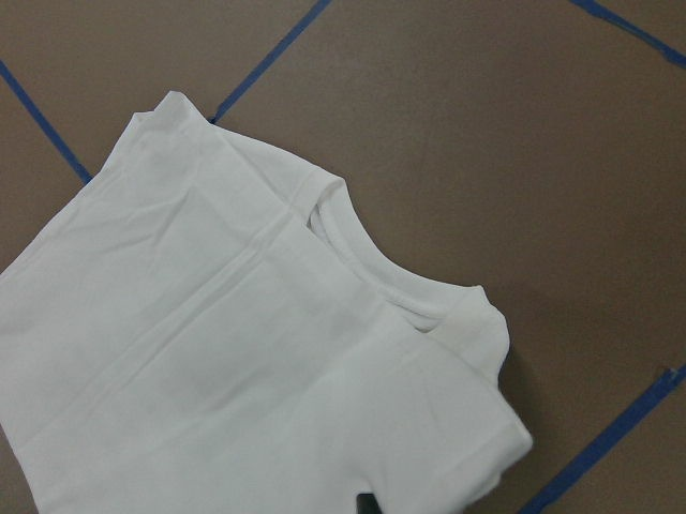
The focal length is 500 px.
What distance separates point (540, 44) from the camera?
0.378 meters

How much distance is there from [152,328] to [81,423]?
9.9cm

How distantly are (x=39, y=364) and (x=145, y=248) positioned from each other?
0.141 metres

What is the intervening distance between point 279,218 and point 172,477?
0.710 feet

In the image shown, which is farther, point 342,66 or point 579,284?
point 342,66

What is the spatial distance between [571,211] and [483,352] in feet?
0.382

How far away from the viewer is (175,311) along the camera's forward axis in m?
0.415

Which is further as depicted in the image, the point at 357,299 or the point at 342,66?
the point at 342,66

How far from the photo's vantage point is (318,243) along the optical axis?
0.386 m

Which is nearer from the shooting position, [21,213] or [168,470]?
[168,470]

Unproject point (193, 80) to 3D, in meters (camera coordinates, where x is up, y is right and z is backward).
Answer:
(0.165, -0.143, -0.469)

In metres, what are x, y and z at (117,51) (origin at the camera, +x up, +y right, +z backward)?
(0.209, -0.233, -0.508)

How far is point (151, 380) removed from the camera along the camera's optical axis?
0.406 m

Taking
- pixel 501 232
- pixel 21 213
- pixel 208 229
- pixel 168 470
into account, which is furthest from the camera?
pixel 21 213

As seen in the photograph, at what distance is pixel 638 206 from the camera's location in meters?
0.333

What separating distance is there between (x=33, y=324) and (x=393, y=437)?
34.8 cm

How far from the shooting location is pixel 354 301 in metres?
0.370

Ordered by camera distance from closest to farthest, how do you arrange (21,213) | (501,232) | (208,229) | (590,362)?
(590,362) < (501,232) < (208,229) < (21,213)

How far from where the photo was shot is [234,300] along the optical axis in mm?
401

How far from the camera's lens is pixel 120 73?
19.67 inches

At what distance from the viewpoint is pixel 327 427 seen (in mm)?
348

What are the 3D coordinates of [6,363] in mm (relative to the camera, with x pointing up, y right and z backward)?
(-99, -309, -452)

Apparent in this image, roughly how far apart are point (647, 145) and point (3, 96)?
2.054ft
